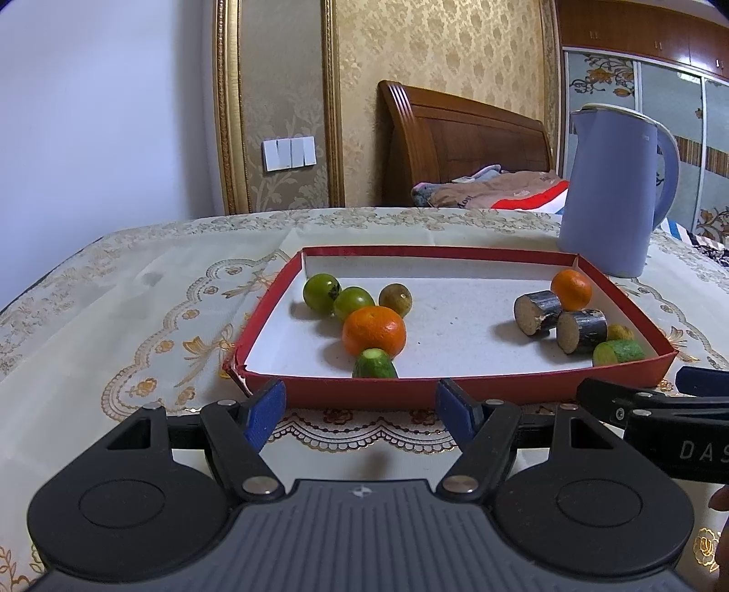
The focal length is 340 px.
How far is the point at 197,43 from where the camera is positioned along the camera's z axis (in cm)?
65.9

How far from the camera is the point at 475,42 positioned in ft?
4.513

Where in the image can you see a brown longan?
[396,300]

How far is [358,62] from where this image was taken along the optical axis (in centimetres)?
99.0

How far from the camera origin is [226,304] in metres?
0.321

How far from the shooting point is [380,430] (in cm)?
18.8

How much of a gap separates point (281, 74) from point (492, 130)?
122.1 cm

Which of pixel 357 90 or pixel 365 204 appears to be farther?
pixel 365 204

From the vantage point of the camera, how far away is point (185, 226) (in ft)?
1.946

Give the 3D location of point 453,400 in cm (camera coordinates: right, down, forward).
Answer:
(3.2, 3.4, 11.4)

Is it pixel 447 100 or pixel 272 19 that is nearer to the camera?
pixel 272 19

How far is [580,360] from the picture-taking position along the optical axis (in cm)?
22.6

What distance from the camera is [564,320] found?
0.234 metres

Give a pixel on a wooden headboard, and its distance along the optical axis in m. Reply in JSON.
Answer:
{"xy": [455, 136], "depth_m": 1.330}

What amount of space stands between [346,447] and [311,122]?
0.986m

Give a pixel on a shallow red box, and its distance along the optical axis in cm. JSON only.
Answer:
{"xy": [410, 393], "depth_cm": 18.4}

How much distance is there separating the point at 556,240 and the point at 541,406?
0.391 metres

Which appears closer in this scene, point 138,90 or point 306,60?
point 138,90

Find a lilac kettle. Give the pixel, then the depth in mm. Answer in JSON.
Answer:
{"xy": [611, 191], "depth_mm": 342}

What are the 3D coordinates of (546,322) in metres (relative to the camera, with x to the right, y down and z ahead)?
(0.147, 0.016, 0.243)

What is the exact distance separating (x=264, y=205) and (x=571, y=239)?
31.11 inches
